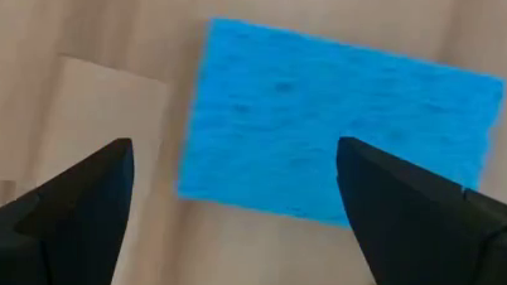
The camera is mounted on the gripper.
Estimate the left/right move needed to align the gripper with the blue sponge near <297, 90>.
2.2 cm right
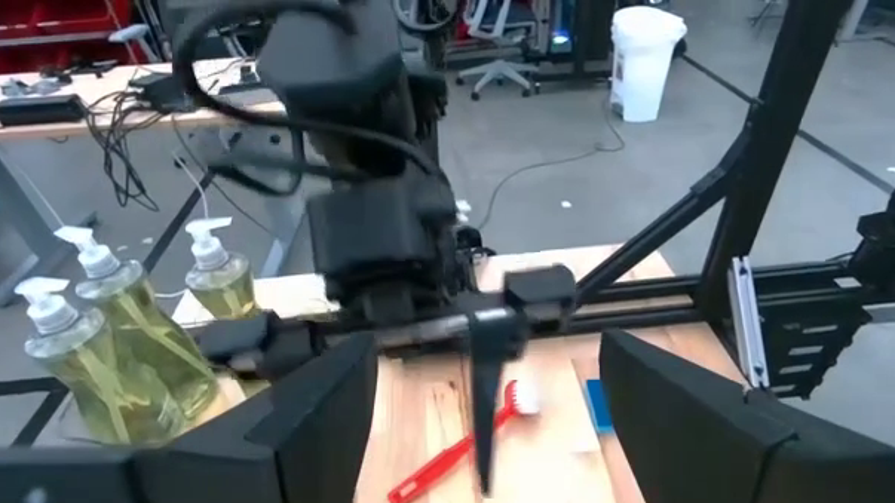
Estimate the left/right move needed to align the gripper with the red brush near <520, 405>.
6.7 cm right
